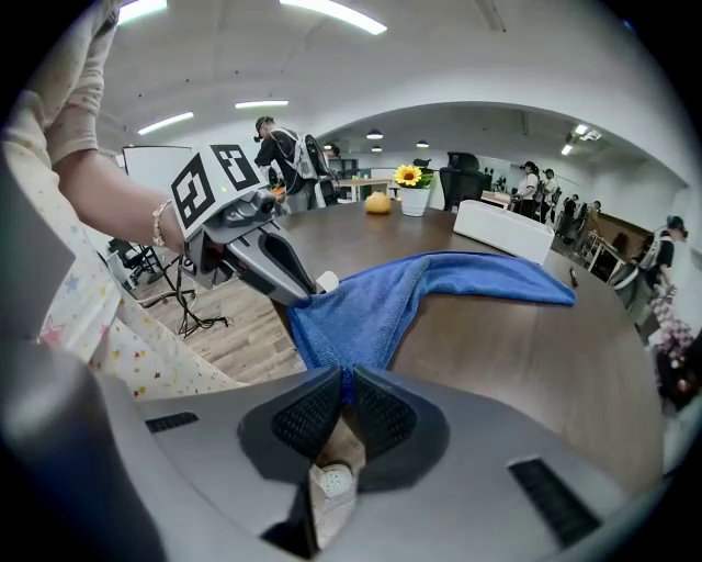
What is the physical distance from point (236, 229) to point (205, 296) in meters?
1.953

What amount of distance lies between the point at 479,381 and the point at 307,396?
0.143 m

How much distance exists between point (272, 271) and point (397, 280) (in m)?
0.146

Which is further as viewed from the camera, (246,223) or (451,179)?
(451,179)

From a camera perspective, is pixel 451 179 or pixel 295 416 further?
pixel 451 179

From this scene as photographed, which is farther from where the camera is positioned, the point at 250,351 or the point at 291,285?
the point at 250,351

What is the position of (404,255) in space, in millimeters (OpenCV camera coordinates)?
(102, -58, 305)

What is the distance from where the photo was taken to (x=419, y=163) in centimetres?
220.6

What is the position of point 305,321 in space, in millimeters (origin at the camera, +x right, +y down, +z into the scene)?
(-44, 35, 157)

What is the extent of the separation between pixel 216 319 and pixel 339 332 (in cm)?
157.8

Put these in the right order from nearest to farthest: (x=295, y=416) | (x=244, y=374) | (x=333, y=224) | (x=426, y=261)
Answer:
(x=295, y=416)
(x=426, y=261)
(x=333, y=224)
(x=244, y=374)

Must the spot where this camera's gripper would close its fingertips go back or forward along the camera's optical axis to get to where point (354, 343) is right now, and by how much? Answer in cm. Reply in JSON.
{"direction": "forward", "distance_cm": 3.3}

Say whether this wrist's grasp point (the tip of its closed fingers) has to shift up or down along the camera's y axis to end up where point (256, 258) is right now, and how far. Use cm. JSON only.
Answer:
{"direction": "up", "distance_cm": 7.9}

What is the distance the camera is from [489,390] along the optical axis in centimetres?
10.3

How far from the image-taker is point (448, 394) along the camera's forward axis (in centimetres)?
6.0

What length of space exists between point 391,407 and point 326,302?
0.123 metres

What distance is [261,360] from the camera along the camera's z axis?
933mm

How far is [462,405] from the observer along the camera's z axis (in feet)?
0.164

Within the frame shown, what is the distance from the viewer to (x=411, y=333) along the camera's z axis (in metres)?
0.161

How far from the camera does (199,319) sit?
3.856 feet

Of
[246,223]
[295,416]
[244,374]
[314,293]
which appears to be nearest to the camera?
[295,416]

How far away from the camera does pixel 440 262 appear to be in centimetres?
23.8

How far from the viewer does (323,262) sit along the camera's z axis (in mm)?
290

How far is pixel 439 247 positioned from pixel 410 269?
17.7 centimetres

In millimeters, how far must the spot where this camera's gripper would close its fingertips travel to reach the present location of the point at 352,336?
39

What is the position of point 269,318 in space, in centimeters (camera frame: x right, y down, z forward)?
(-64.5, 26.5, 122.7)

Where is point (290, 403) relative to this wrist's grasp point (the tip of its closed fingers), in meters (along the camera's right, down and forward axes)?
(-0.020, -0.001, -0.045)
